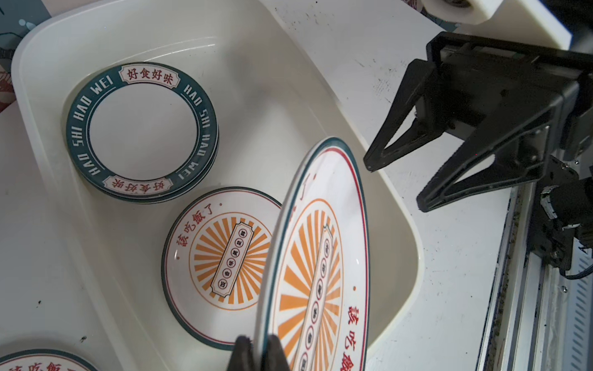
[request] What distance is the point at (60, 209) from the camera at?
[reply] ~0.226 m
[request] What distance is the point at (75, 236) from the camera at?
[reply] ~0.225 m
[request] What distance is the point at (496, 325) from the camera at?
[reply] ~0.456 m
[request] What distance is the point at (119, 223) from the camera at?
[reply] ~0.310 m
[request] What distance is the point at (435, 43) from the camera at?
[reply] ~0.226 m
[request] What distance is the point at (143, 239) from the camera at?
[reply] ~0.317 m
